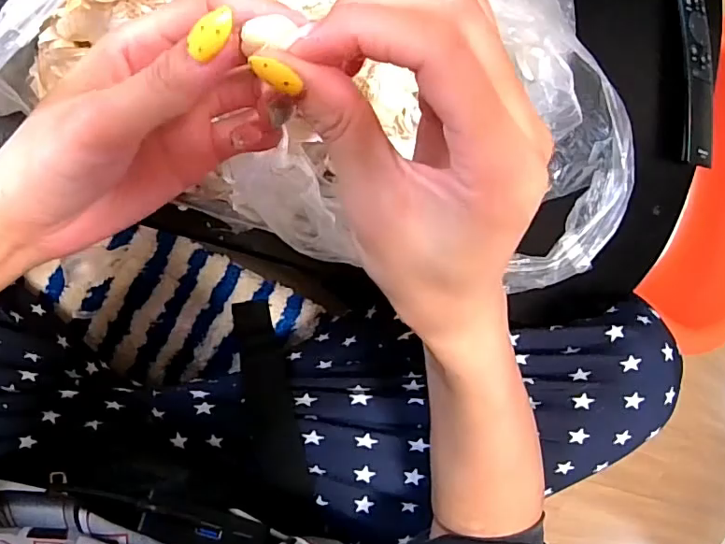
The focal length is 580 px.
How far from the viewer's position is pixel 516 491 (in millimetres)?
282

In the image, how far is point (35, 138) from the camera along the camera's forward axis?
15.6cm

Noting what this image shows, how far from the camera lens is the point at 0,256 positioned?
18.0 cm

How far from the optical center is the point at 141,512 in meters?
0.261

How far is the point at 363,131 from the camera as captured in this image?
0.154 meters

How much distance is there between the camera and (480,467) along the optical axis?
0.266 m

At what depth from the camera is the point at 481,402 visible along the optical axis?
0.746ft

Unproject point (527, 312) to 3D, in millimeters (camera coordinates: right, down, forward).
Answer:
(121, 26, 402)

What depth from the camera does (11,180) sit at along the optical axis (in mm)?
158

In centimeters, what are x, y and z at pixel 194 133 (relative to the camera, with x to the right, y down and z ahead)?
(-5.8, -5.1, 19.7)

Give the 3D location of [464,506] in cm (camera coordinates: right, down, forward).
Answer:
(6.3, 12.3, 29.6)

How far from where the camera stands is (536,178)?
145mm
